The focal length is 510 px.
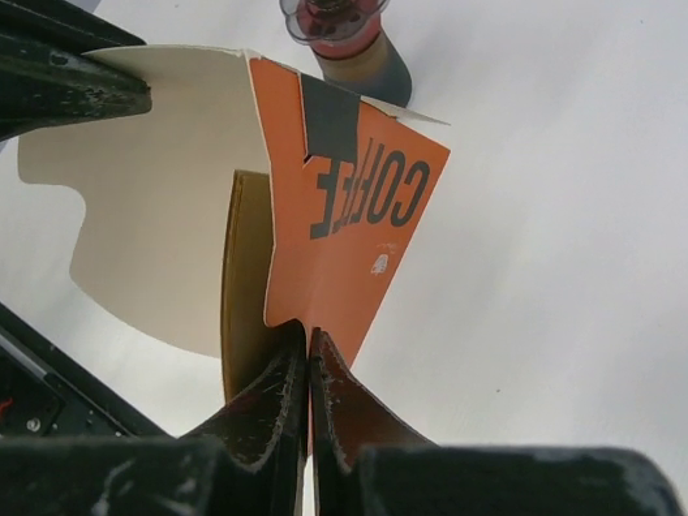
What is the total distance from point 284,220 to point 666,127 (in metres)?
0.47

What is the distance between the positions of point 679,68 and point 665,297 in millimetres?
216

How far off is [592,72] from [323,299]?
468mm

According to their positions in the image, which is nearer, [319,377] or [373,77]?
[319,377]

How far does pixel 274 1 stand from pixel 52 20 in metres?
0.61

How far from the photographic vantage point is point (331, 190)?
122mm

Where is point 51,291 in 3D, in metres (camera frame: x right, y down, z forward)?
(-0.354, 0.040, 0.599)

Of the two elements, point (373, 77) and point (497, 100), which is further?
point (497, 100)

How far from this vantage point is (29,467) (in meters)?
0.03

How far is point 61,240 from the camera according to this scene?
2.033 feet

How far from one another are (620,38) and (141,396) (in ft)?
1.95

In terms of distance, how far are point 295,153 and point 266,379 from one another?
0.151 feet

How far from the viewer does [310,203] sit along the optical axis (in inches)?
4.57

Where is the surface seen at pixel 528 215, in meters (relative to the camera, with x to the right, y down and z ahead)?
(0.167, -0.038, 0.471)

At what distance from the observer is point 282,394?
0.311 ft

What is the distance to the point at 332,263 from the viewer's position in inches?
5.55

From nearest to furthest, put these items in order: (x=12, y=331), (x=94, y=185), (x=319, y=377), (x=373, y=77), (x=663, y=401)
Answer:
(x=319, y=377) < (x=94, y=185) < (x=663, y=401) < (x=373, y=77) < (x=12, y=331)

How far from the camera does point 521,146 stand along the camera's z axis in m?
0.49

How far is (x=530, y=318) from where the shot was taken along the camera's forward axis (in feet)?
1.45

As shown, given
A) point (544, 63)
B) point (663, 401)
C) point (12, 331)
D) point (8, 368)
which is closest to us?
point (663, 401)

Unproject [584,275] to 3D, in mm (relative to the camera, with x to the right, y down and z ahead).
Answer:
(205, 15, 441)

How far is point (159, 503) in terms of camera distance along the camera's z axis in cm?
3.0

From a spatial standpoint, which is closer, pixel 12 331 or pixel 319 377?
pixel 319 377
